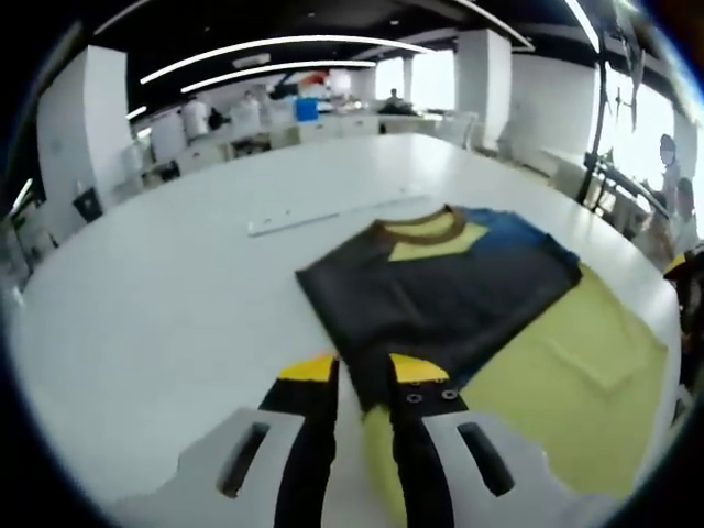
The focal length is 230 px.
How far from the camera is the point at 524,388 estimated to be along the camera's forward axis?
0.389ft

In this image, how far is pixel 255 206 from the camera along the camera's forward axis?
0.361 meters

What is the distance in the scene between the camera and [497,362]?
0.140 m

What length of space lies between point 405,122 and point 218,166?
104.67 inches

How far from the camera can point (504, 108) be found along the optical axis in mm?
2941

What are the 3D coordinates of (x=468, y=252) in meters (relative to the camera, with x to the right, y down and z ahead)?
(0.120, -0.007, 0.242)

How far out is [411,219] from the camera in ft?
0.982

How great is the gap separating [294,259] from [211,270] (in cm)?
10.3

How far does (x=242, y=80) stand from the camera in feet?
13.612

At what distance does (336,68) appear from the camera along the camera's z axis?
452.3cm

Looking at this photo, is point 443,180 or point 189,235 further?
point 443,180

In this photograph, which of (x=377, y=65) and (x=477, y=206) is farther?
(x=377, y=65)

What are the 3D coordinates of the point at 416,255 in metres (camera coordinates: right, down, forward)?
(0.058, -0.004, 0.239)

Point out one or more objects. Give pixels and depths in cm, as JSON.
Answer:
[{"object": "thin white strip", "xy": [330, 215], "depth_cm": 32.0}]

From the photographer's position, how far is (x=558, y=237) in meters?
0.275

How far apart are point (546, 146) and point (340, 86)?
4853mm

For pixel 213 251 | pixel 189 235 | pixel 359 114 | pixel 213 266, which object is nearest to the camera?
pixel 213 266

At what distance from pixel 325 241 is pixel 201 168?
6.552 feet
